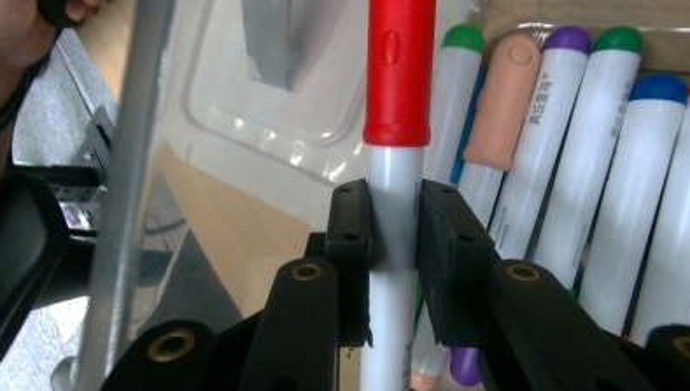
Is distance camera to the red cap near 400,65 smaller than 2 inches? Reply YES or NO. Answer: NO.
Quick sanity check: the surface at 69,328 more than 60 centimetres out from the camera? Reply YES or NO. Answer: YES.
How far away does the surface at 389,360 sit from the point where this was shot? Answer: 10 centimetres.
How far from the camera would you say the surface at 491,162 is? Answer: 13 centimetres.
